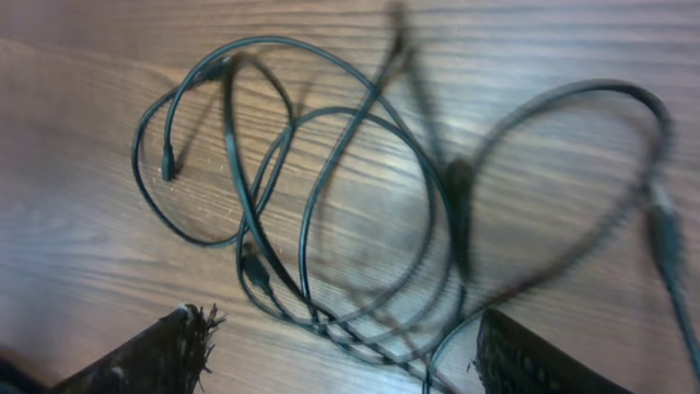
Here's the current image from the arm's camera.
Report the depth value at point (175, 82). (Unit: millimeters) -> 283 mm
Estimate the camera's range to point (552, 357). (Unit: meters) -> 0.067 m
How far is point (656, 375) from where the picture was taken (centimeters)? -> 19.4 cm
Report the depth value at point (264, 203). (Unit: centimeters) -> 26.9 cm
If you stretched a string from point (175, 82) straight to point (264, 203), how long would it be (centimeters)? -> 12.3 cm
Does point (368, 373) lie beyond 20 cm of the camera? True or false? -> true
